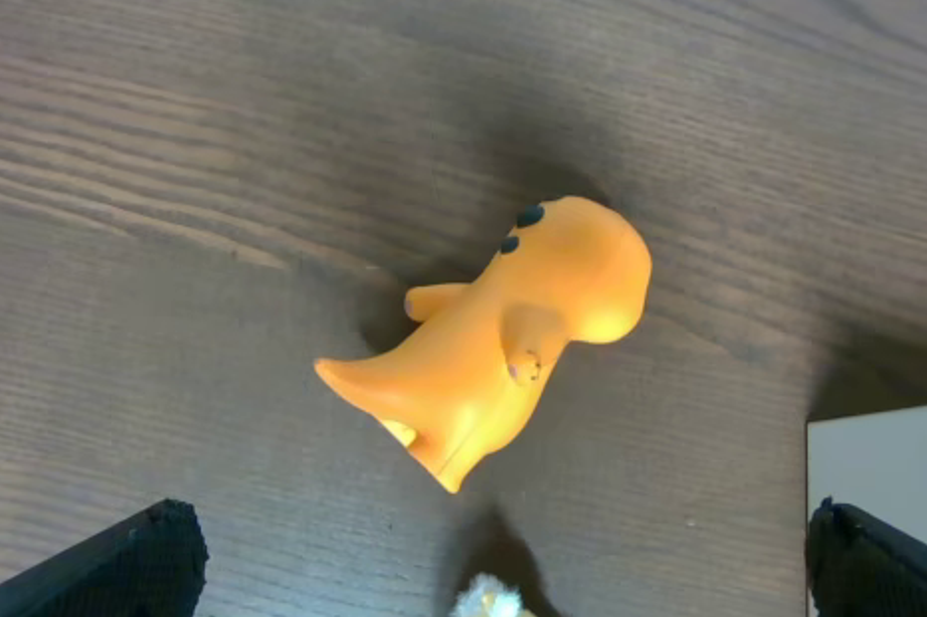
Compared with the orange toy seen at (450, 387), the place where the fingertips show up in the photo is lower.
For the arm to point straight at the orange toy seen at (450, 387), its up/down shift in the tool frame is 0.061 m down.
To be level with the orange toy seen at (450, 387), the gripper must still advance 0.135 m.
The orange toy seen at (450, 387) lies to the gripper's left.
